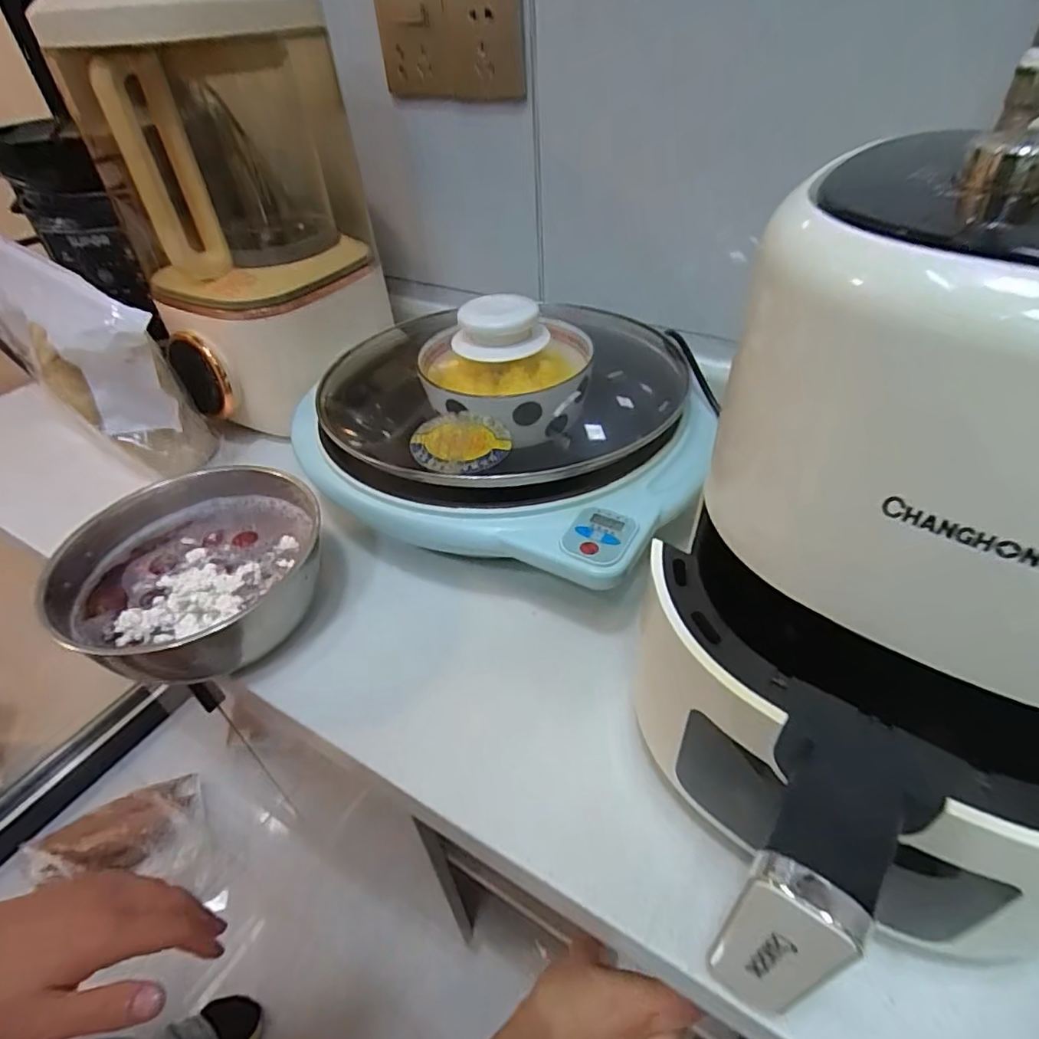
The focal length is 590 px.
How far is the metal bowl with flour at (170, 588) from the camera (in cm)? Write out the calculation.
Edge pixels: (41, 576), (319, 576)
True size ≈ 21.6 cm
Apparent size = 319 − 41 = 278 px
Distance from the camera = focal length × true size / apparent size = 590 × 21.6 / 278 = 45.8 cm
